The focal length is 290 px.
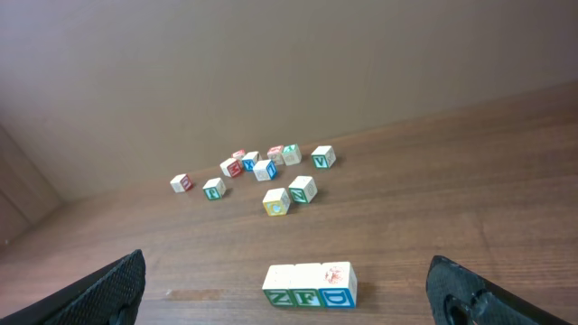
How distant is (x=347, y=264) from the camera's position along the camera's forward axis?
28.6cm

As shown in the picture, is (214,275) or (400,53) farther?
(400,53)

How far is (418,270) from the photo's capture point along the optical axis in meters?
0.28

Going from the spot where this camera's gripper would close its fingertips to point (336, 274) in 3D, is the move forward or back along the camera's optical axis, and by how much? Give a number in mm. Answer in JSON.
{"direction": "forward", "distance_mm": 184}

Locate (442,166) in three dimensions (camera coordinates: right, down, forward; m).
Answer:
(0.221, 0.007, 0.411)

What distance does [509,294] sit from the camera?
6.7cm

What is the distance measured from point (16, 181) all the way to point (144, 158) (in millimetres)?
455

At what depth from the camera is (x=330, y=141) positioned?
2.025 feet

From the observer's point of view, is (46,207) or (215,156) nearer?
(215,156)

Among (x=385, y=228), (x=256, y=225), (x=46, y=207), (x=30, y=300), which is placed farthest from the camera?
(x=46, y=207)

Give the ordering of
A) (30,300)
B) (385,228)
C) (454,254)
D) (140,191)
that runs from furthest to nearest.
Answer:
1. (140,191)
2. (30,300)
3. (385,228)
4. (454,254)

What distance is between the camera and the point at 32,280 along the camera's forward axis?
553mm

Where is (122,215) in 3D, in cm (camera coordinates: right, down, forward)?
(-38.0, 12.4, 67.5)

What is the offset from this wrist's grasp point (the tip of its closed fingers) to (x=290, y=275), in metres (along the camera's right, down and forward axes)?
(0.005, 0.081, 0.203)

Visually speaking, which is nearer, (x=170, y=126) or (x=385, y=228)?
(x=385, y=228)

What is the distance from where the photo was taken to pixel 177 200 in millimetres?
633

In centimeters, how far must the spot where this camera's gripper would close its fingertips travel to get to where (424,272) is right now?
24.0

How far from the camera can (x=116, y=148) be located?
796 mm

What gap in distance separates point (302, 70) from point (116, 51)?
42.2 centimetres

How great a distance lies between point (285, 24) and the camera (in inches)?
21.45

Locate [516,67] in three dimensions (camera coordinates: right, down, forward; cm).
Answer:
(39.1, -16.1, 49.2)

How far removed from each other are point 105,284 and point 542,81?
26.04 inches

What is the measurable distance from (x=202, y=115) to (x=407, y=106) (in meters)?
0.45

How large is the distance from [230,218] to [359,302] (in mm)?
274

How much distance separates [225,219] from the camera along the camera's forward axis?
0.49m

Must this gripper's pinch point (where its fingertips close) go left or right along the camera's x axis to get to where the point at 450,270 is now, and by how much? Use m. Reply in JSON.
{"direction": "right", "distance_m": 0.047}

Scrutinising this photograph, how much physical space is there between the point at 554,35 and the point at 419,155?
0.948 ft
